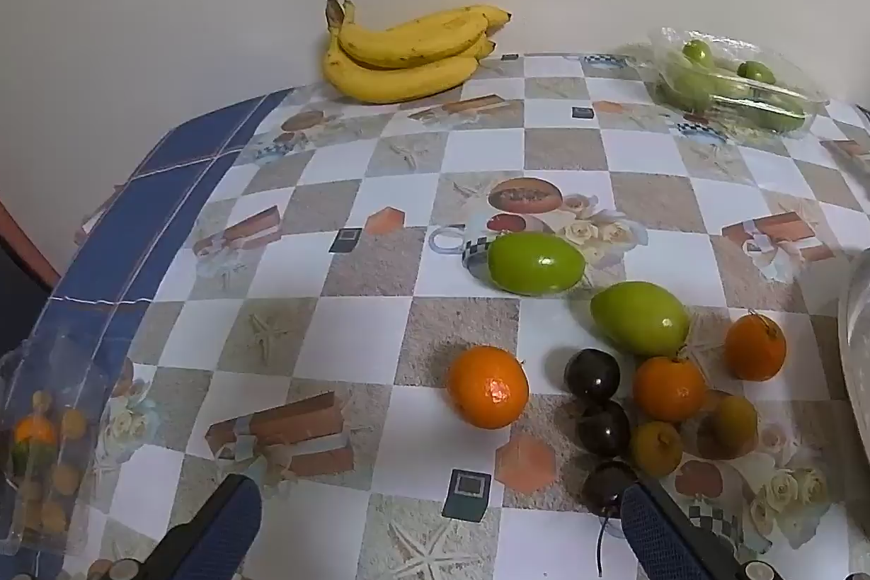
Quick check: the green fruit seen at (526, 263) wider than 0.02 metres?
yes
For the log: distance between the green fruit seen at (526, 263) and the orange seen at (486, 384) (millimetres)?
78 millimetres
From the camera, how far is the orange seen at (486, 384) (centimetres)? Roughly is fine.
20 centimetres
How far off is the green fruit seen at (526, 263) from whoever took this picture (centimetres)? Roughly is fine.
23 centimetres
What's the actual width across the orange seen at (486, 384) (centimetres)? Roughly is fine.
4 centimetres
